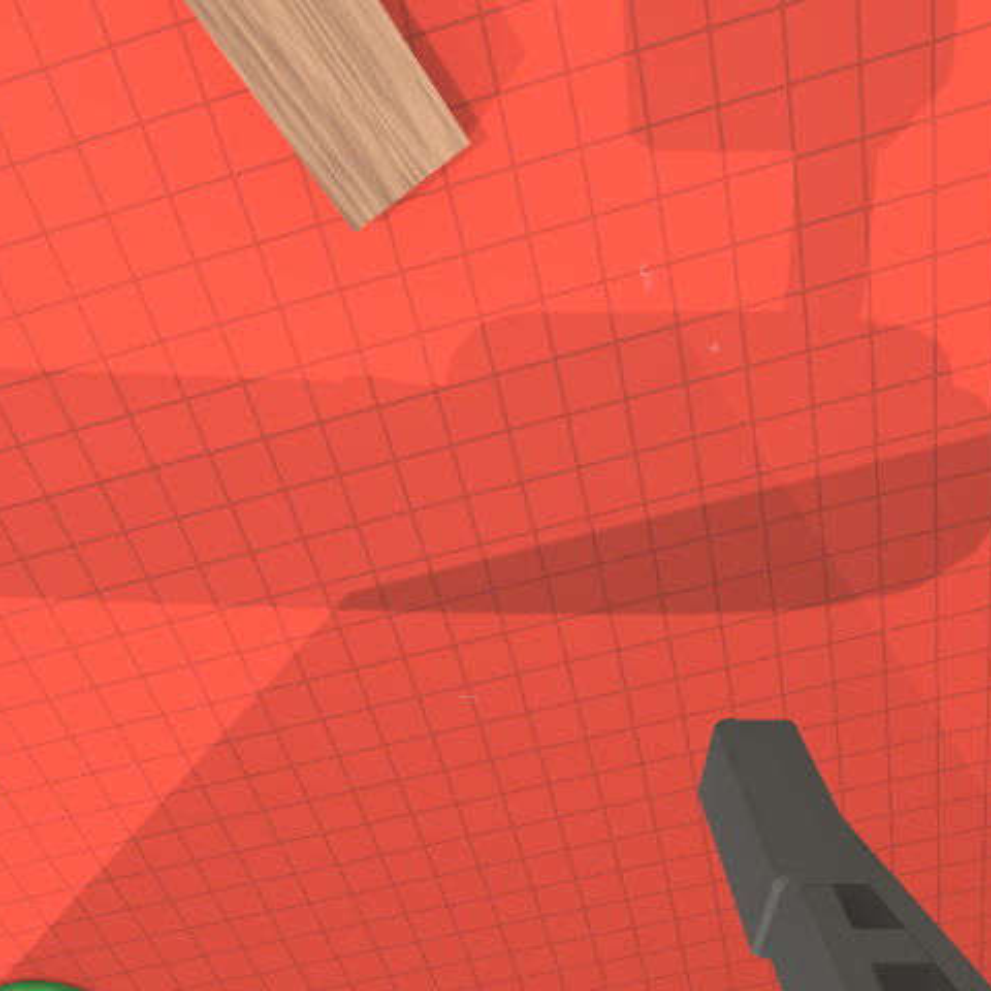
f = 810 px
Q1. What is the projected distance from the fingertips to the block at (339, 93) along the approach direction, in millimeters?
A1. That'd be 108 mm.

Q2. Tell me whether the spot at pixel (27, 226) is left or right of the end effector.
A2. Pretty sure it's left.

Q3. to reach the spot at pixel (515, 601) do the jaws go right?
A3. yep

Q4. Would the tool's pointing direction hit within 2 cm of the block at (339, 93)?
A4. nope

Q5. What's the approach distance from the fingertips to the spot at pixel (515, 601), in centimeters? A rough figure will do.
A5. Something like 11 cm.

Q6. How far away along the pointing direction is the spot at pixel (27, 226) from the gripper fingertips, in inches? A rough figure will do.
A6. 5 in in the pointing direction.

